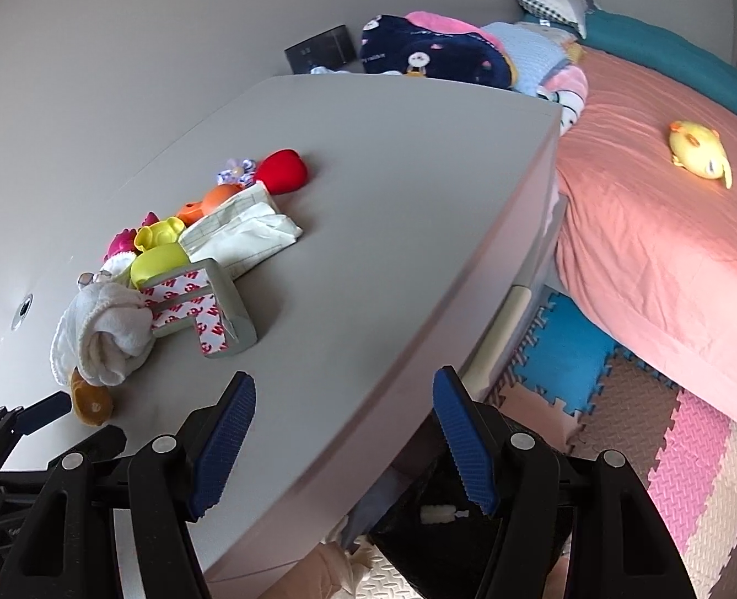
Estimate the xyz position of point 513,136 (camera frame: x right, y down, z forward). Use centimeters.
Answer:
(12.8, -13.9, 25.0)

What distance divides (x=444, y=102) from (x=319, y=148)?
5.55 inches

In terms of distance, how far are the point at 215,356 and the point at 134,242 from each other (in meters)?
0.14

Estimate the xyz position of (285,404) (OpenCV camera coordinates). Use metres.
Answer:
(-0.042, 0.054, 0.163)

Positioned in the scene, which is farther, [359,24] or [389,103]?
[359,24]

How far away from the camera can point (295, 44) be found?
19.72 inches

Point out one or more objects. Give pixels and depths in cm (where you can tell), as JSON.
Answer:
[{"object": "pink sheet", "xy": [675, 228]}, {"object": "black trash bag", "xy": [432, 554], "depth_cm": 60.7}, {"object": "tape block", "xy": [212, 305]}, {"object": "yellow plush toy", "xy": [700, 154]}, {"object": "tissue", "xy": [251, 234], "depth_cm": 21.4}]

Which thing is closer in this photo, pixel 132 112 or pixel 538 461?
pixel 538 461

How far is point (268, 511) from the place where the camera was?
134 millimetres

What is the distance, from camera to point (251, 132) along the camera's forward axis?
0.36m

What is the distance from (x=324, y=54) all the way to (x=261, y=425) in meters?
0.68

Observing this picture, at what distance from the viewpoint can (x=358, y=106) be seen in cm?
33.4

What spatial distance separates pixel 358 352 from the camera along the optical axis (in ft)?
0.56

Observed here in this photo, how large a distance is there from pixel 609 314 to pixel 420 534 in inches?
27.98

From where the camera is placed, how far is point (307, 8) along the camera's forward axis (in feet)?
1.54

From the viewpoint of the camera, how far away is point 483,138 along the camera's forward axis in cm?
25.4

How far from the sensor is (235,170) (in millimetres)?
279

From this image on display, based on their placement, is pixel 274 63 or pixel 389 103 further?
pixel 274 63
